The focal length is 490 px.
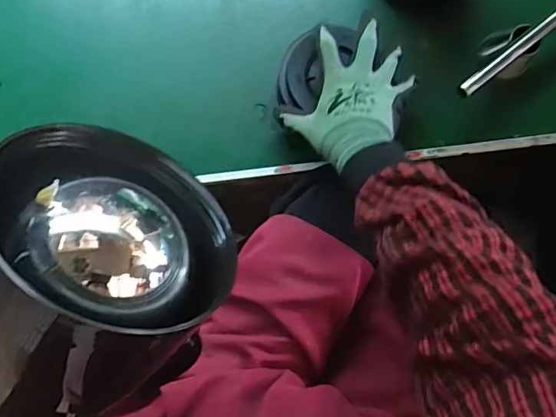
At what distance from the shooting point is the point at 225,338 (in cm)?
52.1

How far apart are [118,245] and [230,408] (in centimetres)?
25.4

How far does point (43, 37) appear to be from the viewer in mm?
587

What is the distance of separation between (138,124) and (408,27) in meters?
0.357

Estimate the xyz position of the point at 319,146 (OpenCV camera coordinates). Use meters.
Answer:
(0.041, -0.062, 0.490)

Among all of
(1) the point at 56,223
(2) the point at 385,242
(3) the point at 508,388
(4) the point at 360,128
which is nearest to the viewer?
(1) the point at 56,223

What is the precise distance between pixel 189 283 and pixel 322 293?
0.816 feet

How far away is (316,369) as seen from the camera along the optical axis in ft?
1.813

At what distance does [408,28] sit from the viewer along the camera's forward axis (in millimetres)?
617

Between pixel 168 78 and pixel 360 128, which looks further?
pixel 168 78

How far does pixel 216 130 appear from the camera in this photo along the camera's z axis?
599mm

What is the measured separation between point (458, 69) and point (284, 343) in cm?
37.7

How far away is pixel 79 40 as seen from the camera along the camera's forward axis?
1.939 ft

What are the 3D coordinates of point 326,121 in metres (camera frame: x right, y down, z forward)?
(0.049, -0.087, 0.489)

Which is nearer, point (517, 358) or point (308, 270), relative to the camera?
point (517, 358)

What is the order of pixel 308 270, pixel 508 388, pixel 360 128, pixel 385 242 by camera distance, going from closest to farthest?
pixel 508 388
pixel 385 242
pixel 360 128
pixel 308 270

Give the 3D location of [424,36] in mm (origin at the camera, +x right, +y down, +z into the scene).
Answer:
(181, -213, 610)

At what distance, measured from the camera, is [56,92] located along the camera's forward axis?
1.942 feet

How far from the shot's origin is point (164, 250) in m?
0.286

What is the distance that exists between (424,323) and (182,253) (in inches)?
8.02

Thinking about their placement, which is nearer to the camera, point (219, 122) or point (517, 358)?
point (517, 358)

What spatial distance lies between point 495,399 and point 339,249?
0.791 ft

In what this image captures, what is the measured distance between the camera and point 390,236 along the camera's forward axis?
39.6 cm
